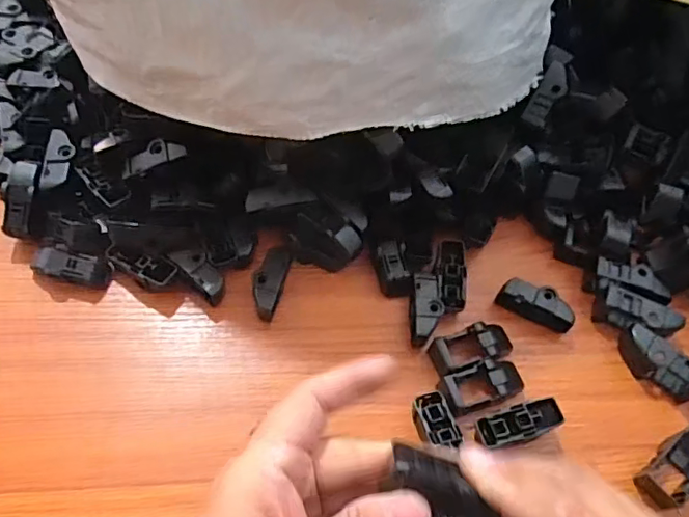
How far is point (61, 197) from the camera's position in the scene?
1.162ft

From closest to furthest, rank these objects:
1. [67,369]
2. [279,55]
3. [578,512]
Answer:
[578,512], [279,55], [67,369]

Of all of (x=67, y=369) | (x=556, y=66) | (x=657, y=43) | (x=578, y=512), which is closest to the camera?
(x=578, y=512)

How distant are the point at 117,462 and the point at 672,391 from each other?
1.057ft

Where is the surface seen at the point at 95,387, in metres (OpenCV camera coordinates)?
(-0.140, 0.073, 0.323)

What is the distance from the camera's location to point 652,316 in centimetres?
35.6

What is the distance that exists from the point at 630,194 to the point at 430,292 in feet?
0.556

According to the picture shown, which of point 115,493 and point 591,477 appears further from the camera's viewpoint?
point 115,493

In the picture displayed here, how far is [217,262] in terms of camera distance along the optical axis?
35.2 centimetres

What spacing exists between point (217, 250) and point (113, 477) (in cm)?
13.8

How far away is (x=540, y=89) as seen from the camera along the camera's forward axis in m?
0.390

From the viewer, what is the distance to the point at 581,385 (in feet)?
1.163

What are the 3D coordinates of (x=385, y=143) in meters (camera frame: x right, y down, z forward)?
(0.023, -0.065, 0.330)

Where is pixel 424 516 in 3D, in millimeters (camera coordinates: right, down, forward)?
(28, 90, 203)

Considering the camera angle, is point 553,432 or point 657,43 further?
point 657,43

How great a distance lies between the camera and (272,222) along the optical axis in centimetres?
36.6

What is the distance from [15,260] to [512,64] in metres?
0.323

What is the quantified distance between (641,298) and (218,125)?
27.4cm

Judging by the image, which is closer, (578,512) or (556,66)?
(578,512)

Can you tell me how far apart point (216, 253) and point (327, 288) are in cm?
7.2

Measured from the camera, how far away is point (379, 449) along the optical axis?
0.758 feet

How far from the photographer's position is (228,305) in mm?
357

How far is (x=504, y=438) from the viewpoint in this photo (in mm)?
316
